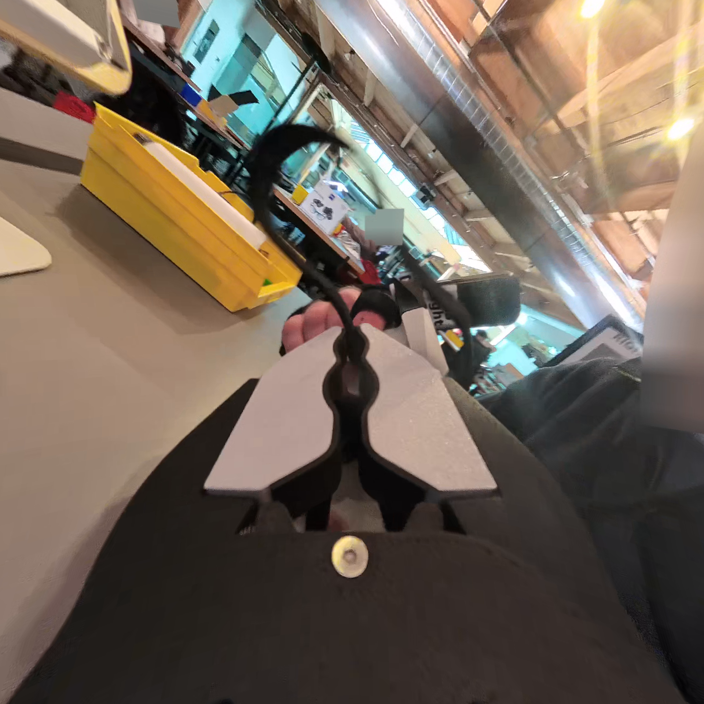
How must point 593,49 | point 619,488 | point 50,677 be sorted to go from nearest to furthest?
point 50,677 → point 619,488 → point 593,49

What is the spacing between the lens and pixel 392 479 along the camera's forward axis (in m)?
0.067

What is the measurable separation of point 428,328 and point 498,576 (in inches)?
4.91

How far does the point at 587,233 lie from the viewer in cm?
374.8

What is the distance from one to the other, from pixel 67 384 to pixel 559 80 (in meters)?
4.681

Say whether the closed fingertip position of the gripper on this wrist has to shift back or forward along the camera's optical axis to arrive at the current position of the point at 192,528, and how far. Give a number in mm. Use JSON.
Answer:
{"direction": "back", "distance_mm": 86}

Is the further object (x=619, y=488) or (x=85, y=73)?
(x=619, y=488)

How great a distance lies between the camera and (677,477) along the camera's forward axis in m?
0.263

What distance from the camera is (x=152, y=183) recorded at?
387 mm

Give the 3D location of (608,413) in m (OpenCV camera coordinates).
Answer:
(0.297, 0.071, 0.341)

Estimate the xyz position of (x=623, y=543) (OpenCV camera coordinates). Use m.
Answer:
(0.228, 0.160, 0.247)

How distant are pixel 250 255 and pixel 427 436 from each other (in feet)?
1.295

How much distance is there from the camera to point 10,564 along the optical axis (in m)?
0.134

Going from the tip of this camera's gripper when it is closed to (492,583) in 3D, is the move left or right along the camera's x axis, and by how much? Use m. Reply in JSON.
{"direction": "right", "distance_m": 0.022}

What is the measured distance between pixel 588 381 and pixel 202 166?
460.2cm

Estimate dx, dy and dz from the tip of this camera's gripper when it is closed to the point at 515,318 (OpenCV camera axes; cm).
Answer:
(13.7, -1.8, 10.6)

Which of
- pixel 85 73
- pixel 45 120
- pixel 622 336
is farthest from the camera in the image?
pixel 622 336

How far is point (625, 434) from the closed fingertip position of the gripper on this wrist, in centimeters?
34.7

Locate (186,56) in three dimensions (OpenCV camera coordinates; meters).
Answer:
(-2.723, -4.853, 4.847)

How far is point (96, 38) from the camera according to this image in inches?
8.02

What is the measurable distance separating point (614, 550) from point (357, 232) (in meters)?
2.756

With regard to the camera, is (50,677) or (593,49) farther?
(593,49)

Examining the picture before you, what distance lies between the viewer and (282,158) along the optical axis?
0.085m

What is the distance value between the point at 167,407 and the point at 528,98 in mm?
4701

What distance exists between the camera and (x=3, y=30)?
0.168 metres

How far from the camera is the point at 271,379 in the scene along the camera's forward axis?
0.306ft
